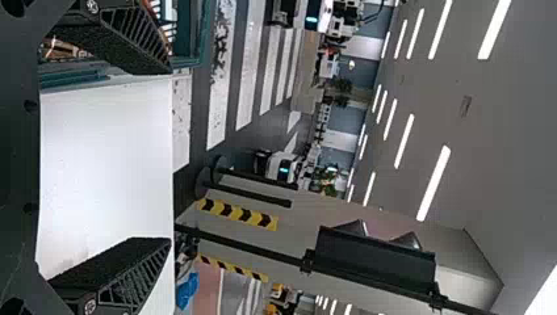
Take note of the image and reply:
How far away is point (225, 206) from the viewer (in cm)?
271.5

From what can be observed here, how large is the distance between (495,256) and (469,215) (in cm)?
61.3

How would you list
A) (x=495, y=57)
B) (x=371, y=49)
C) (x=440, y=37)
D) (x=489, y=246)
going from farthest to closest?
(x=371, y=49) > (x=440, y=37) > (x=495, y=57) > (x=489, y=246)

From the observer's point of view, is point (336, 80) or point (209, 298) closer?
point (209, 298)

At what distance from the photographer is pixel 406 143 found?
19.832ft

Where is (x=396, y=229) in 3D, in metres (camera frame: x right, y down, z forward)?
(1.163, 0.724, 2.813)

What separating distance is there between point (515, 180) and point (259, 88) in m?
2.954

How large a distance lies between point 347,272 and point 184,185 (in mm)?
1479

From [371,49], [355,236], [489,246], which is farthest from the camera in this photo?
[371,49]

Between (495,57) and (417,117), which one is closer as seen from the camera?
(495,57)

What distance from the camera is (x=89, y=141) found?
0.453 meters

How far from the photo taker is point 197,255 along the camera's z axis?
291.3cm

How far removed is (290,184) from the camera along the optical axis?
116.97 inches

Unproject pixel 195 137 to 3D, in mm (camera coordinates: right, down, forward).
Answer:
(-709, -162, 2419)

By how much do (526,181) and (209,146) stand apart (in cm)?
272.7

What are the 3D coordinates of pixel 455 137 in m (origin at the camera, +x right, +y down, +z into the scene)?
(2.352, -0.254, 3.772)

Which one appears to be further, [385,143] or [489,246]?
[385,143]

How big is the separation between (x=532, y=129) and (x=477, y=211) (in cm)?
94.9

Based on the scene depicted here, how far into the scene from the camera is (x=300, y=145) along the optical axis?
10765mm

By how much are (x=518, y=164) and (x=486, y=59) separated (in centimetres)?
160.7

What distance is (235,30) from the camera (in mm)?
2719

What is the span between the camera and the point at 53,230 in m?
0.426

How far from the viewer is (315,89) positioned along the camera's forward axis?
820.7 centimetres
